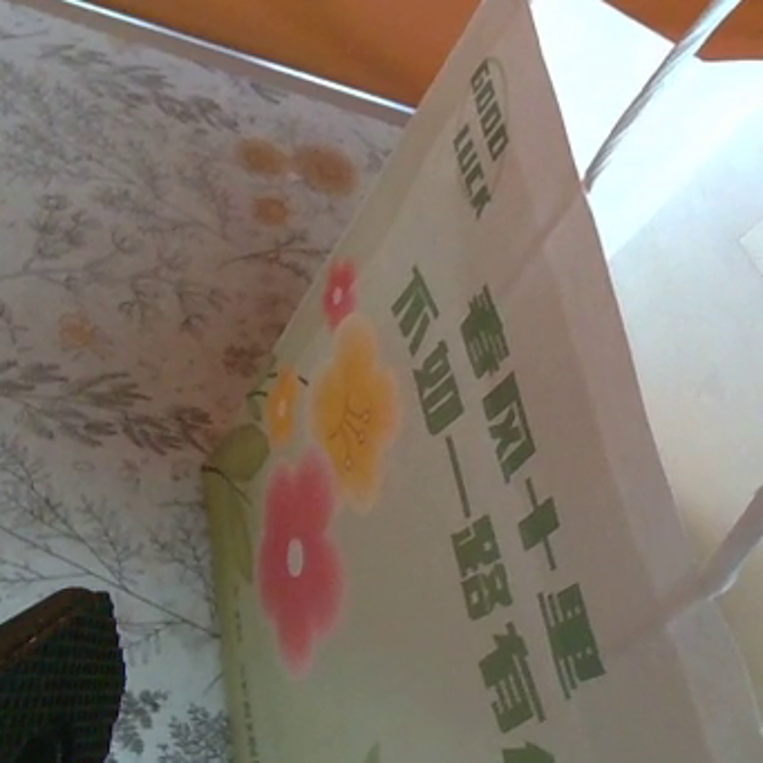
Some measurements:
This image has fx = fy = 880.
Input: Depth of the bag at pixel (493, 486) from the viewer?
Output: 187 mm
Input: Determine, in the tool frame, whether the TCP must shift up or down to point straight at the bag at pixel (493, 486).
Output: down
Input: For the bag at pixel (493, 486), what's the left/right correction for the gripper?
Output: left by 1 mm
